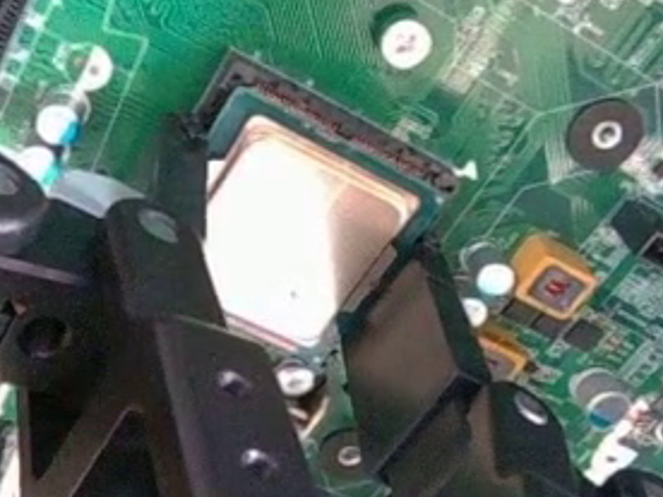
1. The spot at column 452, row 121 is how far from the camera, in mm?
The spot at column 452, row 121 sits 154 millimeters from the camera.
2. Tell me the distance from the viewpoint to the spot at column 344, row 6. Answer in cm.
From the lens, the spot at column 344, row 6 is about 14.3 centimeters away.
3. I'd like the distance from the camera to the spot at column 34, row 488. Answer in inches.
Looking through the camera, the spot at column 34, row 488 is about 4.1 inches away.
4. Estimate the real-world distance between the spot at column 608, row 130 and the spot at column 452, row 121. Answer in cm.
Measured point to point, the spot at column 608, row 130 and the spot at column 452, row 121 are 2.5 centimeters apart.
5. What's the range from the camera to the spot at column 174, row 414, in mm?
The spot at column 174, row 414 lies at roughly 80 millimeters from the camera.
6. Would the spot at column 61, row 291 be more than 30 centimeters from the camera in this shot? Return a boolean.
False
